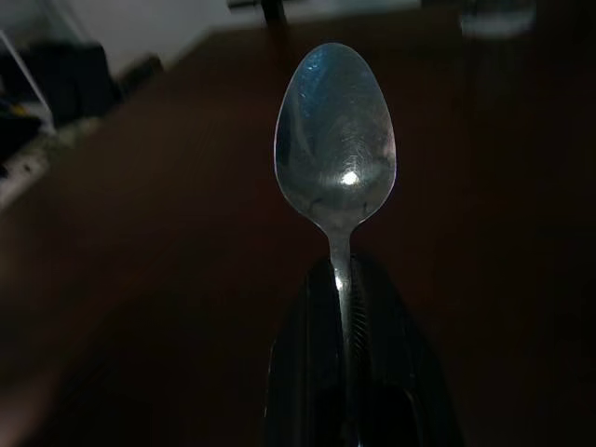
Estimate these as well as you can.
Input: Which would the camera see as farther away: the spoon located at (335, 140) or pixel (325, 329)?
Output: The spoon located at (335, 140), it's more distant.
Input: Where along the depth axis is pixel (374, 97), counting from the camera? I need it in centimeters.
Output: It's 12.9 centimeters away.
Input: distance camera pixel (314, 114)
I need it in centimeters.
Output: About 12.5 centimeters from the camera.
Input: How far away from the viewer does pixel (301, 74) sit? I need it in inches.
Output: It's roughly 5.1 inches from the lens.
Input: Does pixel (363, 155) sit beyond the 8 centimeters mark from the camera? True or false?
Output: true
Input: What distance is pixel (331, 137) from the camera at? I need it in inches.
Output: Its depth is about 4.8 inches.
